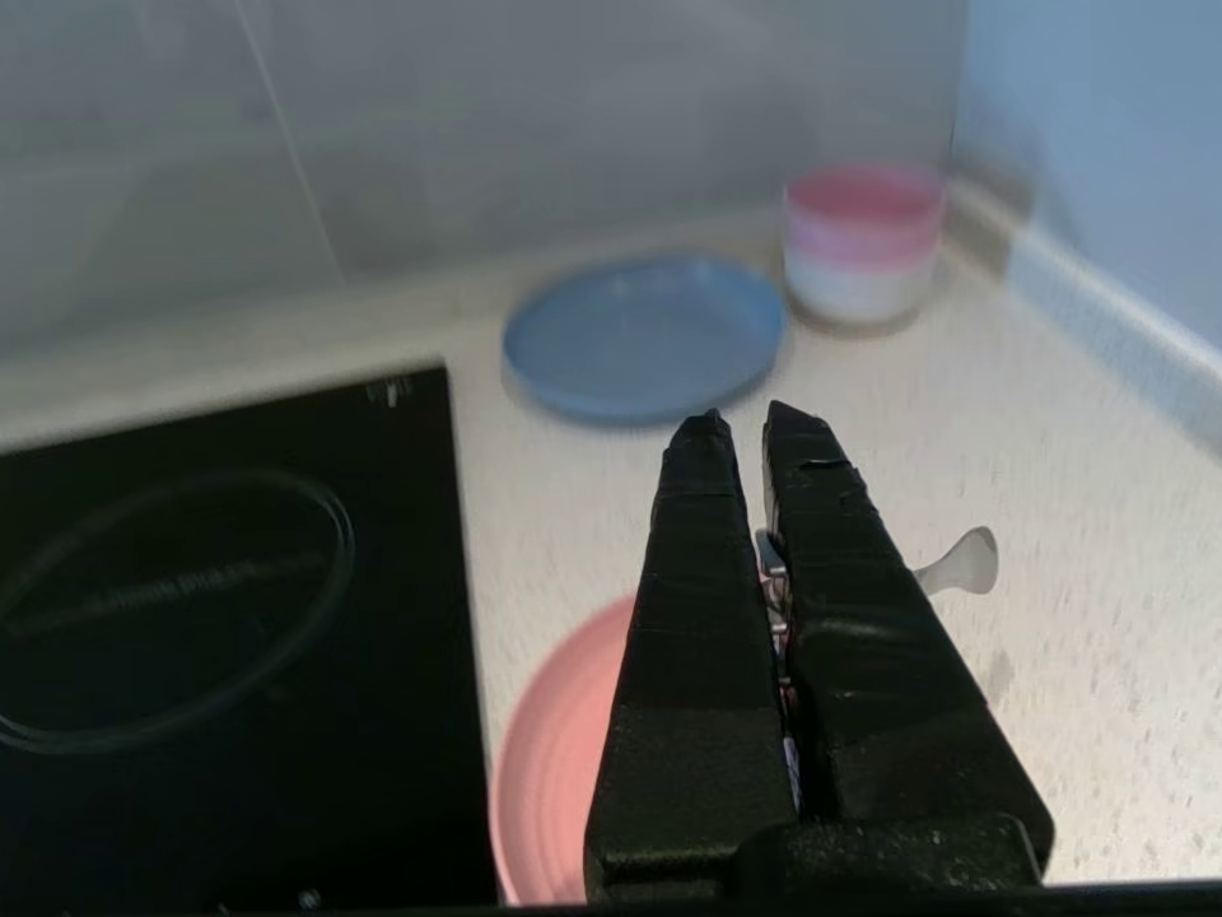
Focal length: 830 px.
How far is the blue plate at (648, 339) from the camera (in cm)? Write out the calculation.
Physical size ≈ 19.6 cm
Edge pixels: (508, 363), (784, 317)
Apparent size = √((784 - 508)² + (363 - 317)²) = 280 px
Depth = focal length · physical size / apparent size = 830 · 19.6 / 280 = 58.1 cm
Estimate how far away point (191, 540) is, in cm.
47.0
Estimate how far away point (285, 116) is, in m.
0.560
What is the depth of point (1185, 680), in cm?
36.2
